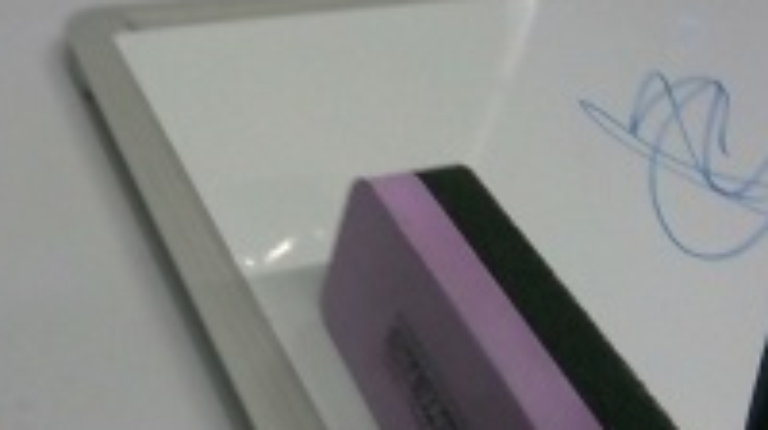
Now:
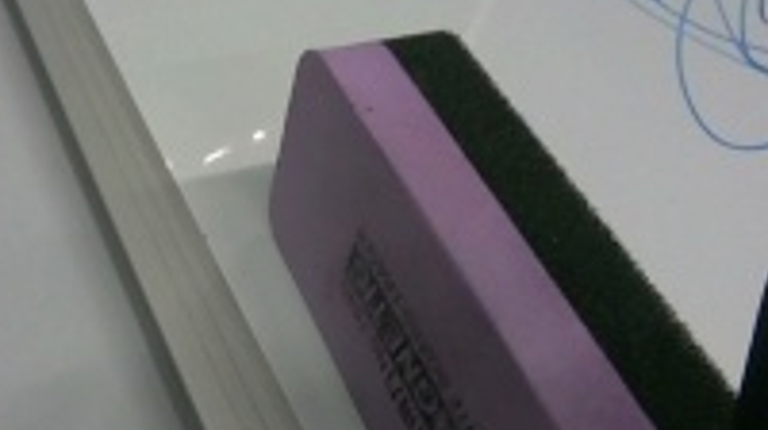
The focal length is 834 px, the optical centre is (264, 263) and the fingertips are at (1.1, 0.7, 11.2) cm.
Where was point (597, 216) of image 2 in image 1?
[577, 303]
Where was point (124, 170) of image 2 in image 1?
[203, 267]
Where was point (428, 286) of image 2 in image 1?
[452, 353]
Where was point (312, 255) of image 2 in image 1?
[359, 334]
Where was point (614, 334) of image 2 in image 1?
[589, 385]
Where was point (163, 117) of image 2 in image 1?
[231, 224]
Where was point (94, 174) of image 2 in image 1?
[179, 270]
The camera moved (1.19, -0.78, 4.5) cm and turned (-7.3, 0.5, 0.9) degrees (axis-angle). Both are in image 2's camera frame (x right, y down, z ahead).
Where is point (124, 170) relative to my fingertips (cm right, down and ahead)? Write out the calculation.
In image 1: (203, 267)
Lens distortion: small
With the camera's turn undone = (203, 267) rotated by (7.3, -0.5, -0.9) degrees = (194, 161)
Parallax in x = 194 - 124 = 70 px
Pixels from centre = 194 - 264 = -70 px
Depth = (focal length * move right - pixels from centre * move ahead) / parallax = (834 * 1.19 - (-70) * 4.5) / 70 = (992.46 - (-315)) / 70 = 1307.46 / 70 = 18.7 cm
Right of the camera = (x - centre x) * depth / focal length = (124 - 264) * 18.7 / 834 = -3.1 cm
Down from the camera = (y - centre y) * depth / focal length = (170 - 263) * 18.7 / 834 = -2.1 cm
From the fingertips = (right, down, depth) - fingertips = (-3.1, -2.1, 18.7) - (1.1, 0.7, 11.2) = (-4.2, -2.8, 7.5) cm
Would the fingertips close on that exact spot? no
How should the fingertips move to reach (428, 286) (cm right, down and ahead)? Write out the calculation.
In image 1: (452, 353)
Lens distortion: small
With the camera's turn undone = (452, 353) rotated by (7.3, -0.5, -0.9) degrees = (444, 243)
Parallax in y = 243 - 286 = -43 px
Pixels from centre = 243 - 263 = -20 px
Depth = (focal length * move down - pixels from centre * move ahead) / parallax = (834 * (-0.78) - (-20) * 4.5) / (-43) = (-650.52 - (-90)) / (-43) = -560.52 / (-43) = 13.0 cm
Right of the camera = (x - centre x) * depth / focal length = (428 - 264) * 13.0 / 834 = 2.6 cm
Down from the camera = (y - centre y) * depth / focal length = (286 - 263) * 13.0 / 834 = 0.4 cm
From the fingertips = (right, down, depth) - fingertips = (2.6, 0.4, 13.0) - (1.1, 0.7, 11.2) = (1.5, -0.3, 1.8) cm
Would the fingertips close on that exact spot? no
